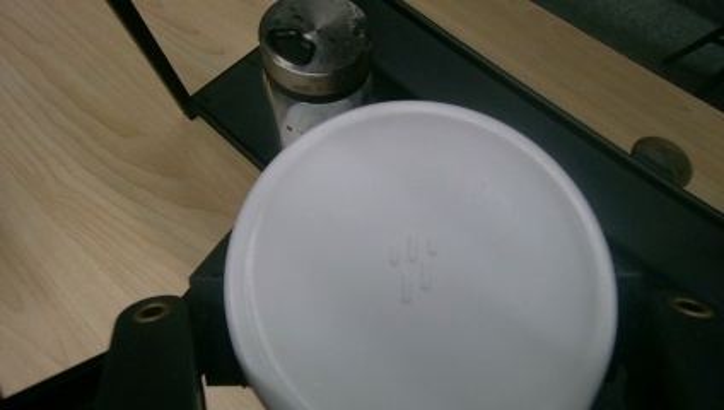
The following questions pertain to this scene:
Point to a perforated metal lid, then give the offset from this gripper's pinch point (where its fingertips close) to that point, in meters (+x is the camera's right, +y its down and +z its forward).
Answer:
(315, 52), offset (-0.030, -0.077, 0.059)

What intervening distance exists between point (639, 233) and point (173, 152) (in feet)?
1.162

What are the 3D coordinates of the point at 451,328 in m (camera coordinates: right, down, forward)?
(0.016, 0.022, 0.066)

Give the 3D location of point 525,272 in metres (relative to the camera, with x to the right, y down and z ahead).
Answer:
(0.031, 0.013, 0.070)

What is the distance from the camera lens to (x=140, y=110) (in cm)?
29.3

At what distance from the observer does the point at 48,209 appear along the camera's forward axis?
0.846 ft

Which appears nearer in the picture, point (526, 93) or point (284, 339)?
point (284, 339)

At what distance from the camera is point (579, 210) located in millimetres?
74

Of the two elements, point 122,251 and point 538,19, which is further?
point 538,19

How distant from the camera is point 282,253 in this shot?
71 mm

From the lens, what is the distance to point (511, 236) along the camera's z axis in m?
0.072

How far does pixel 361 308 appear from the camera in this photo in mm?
67

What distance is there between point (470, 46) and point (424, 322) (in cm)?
31.3

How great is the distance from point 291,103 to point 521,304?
0.152 metres

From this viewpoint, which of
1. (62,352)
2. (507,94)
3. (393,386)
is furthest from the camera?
(507,94)

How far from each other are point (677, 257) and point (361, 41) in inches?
10.78

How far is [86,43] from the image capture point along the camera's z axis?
0.316 m

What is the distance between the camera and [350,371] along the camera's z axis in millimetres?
63
